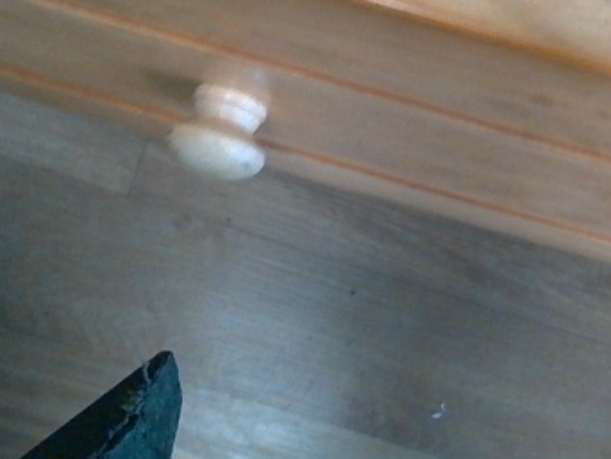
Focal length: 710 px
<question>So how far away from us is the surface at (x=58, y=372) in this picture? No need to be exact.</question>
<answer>50 cm</answer>
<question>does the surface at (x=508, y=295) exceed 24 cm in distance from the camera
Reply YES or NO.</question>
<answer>YES</answer>
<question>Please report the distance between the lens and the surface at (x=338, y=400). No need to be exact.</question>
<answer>49 cm</answer>
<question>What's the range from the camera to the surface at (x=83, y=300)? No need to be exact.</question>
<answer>51 cm</answer>
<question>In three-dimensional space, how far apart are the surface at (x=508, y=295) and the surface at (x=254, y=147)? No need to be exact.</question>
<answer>37 cm</answer>
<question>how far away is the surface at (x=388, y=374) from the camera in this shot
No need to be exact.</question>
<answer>49 cm</answer>
